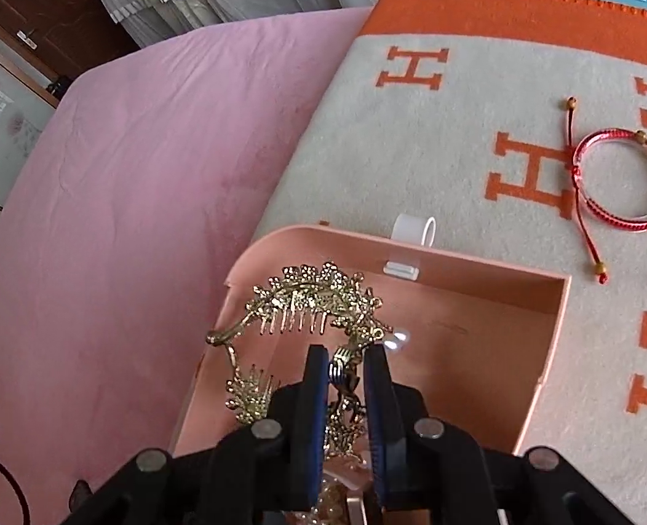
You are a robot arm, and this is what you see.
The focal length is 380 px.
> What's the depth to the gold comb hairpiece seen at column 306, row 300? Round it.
6 in
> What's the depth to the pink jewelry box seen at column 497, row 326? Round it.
6 in
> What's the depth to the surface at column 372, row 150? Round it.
8 in
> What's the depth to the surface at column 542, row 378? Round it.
4 in
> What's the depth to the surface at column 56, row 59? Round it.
78 in
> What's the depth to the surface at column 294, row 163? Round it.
9 in
